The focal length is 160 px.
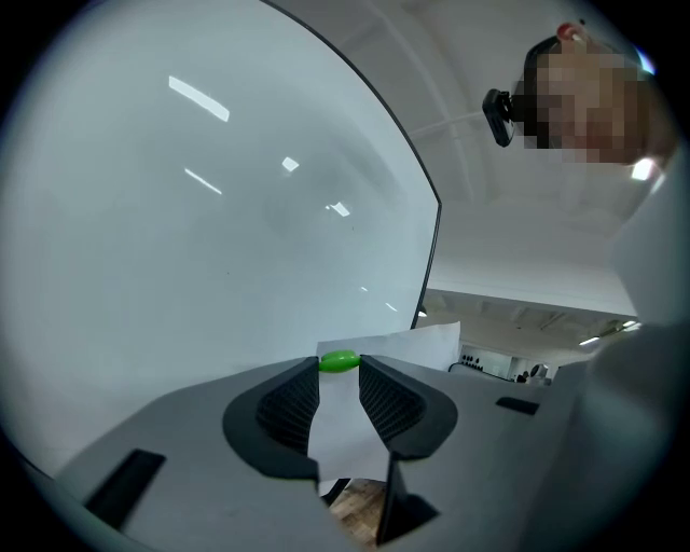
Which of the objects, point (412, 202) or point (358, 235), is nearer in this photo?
point (358, 235)

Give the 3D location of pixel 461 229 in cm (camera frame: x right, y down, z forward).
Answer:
(187.6, -74.5, 221.7)

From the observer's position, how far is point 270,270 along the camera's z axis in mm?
141

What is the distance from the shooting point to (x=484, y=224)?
6.507ft

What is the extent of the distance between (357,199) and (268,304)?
16.8 centimetres

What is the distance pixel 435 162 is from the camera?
6.039 ft

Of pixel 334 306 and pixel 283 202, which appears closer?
pixel 283 202

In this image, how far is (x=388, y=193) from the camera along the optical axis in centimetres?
25.1

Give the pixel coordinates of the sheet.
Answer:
[352,427]

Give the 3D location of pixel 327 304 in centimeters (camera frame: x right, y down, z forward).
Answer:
(-2.0, 3.4, 18.6)

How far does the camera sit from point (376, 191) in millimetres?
231

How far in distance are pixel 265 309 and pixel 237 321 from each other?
0.027 metres

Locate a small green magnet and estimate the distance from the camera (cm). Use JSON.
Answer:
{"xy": [340, 360], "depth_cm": 10.4}

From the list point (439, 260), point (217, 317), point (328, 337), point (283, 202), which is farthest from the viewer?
point (439, 260)

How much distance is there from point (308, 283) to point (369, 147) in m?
0.227

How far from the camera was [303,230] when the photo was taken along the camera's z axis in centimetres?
16.0

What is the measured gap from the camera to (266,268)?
13.9 centimetres

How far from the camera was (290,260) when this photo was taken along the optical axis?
0.153m

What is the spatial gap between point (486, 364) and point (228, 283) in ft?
20.615
